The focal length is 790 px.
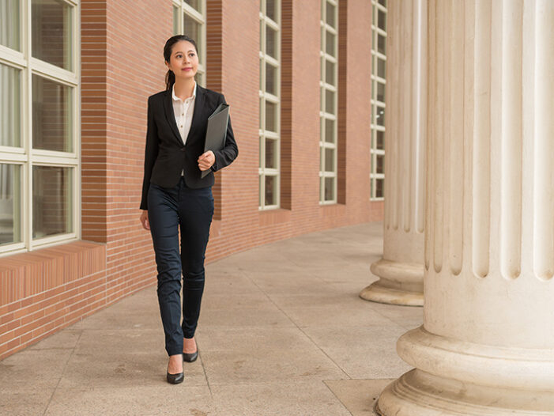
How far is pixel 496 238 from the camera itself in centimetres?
317

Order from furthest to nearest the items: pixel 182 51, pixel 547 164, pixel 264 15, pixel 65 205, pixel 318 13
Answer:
pixel 318 13 → pixel 264 15 → pixel 65 205 → pixel 182 51 → pixel 547 164

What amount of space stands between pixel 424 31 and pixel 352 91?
39.6 feet

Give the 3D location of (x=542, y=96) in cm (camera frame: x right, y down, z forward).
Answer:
(105, -44, 312)

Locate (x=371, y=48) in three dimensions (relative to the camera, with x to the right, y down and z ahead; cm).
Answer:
(259, -435, 2158)

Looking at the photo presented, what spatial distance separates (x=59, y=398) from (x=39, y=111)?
104 inches

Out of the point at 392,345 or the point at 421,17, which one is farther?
the point at 421,17

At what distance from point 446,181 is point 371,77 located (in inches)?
739

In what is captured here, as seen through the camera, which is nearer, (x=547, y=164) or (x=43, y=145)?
(x=547, y=164)

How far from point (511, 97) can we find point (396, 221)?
169 inches

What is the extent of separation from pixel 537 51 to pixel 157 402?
236 cm

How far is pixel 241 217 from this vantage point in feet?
40.2

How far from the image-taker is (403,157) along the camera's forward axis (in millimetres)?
7329

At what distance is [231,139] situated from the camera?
4715 mm

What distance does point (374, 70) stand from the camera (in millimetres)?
21845

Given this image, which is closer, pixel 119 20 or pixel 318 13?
pixel 119 20

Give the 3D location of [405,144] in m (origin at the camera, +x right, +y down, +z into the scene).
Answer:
(1.19, -0.59, 7.31)

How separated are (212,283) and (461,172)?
5528mm

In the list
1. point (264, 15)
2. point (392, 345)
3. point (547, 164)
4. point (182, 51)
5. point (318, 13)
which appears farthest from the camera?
point (318, 13)

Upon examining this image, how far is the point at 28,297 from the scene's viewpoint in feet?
16.9

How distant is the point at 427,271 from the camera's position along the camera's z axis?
3547 millimetres

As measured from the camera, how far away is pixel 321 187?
18.1 metres

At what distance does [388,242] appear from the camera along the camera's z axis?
7536 mm
